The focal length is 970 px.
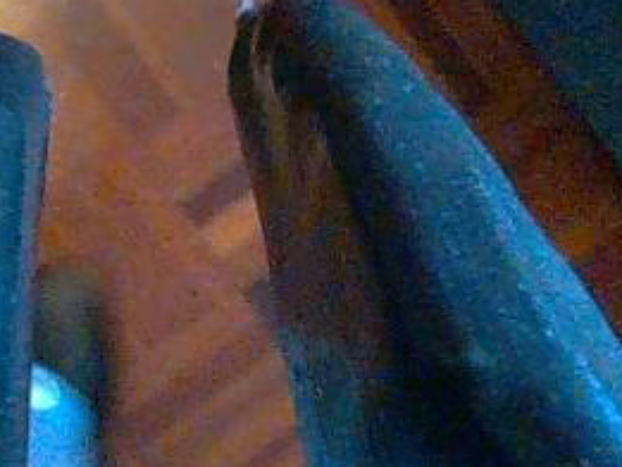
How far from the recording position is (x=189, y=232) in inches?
26.92

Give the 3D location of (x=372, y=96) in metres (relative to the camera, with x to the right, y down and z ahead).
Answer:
(0.004, -0.010, 0.073)

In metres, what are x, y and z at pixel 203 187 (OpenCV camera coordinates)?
(-0.078, -0.032, 0.682)

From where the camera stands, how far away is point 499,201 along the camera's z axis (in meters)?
0.068

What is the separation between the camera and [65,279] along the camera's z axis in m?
0.665

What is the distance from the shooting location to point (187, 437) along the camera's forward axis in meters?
0.703

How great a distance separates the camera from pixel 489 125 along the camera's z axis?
0.720m

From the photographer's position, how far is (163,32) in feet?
2.172

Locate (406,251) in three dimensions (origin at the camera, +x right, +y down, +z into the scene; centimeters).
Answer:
(0.6, 0.1, 6.4)

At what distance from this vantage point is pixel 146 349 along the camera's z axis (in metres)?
0.689

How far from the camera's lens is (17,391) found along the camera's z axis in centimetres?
6.2

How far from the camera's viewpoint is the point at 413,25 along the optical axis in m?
0.699
